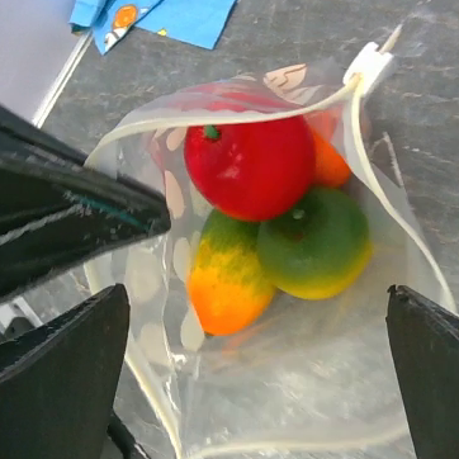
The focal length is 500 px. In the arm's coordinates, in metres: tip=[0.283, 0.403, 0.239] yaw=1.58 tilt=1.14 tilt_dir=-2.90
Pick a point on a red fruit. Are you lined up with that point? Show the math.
Red fruit: pixel (252, 170)
Where the gripper would land if lowered vertically: (401, 317)
Error right in the picture ≈ -0.053 m
Error up in the picture ≈ 0.077 m
Picture right, in the arm's axes = (cos(yaw), sin(yaw)) = (cos(1.58), sin(1.58)) = (-0.009, 1.000)
Picture up, in the arm's axes = (-sin(yaw), cos(yaw)) = (-1.000, -0.009)
Move = error right × picture right + error up × picture up = -0.053 × (-0.009, 1.000) + 0.077 × (-1.000, -0.009) = (-0.077, -0.054) m
Goal = tip + move = (0.283, 0.403) + (-0.077, -0.054) = (0.206, 0.349) m
Distance to move = √((-0.077)² + (-0.054)²) = 0.094 m
Lined up (within 0.02 m)? 0.094 ≥ 0.02, so no
